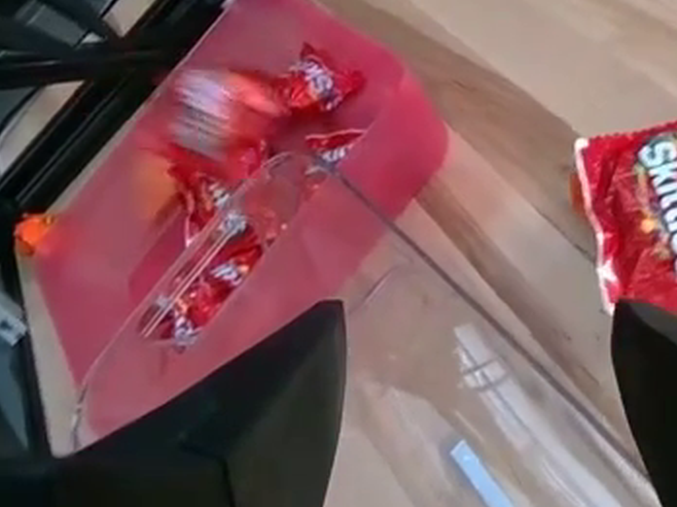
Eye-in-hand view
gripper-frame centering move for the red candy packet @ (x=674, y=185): right by 9.0 centimeters / down by 2.3 centimeters
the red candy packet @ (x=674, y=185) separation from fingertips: 17.7 centimeters
